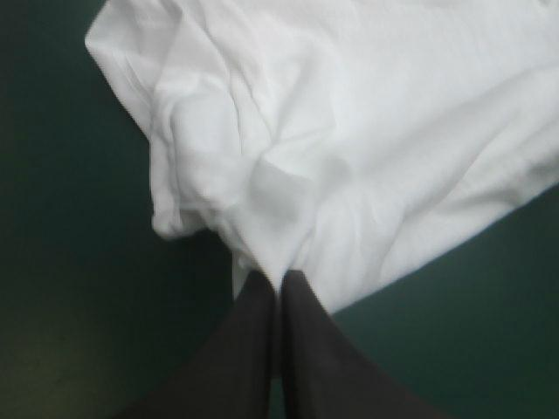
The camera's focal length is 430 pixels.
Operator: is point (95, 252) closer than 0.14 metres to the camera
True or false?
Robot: False.
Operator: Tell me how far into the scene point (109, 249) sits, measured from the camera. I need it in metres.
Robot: 0.254 metres.
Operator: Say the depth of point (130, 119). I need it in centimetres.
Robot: 26.3 centimetres.
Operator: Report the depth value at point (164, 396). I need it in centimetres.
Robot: 6.3 centimetres.
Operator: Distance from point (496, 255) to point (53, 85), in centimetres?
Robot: 29.0 centimetres.
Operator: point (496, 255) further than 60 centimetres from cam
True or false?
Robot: False.
